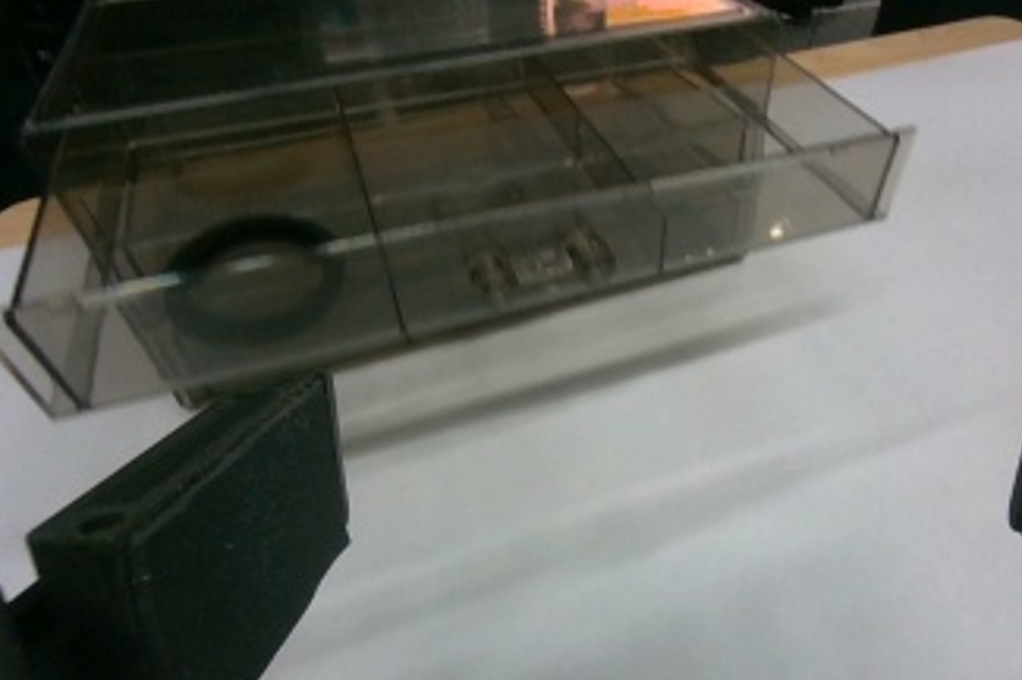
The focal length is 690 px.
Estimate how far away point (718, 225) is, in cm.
18.9
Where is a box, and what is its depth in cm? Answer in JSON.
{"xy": [466, 181], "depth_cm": 23.6}
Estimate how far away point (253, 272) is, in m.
0.149
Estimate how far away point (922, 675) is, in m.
0.181
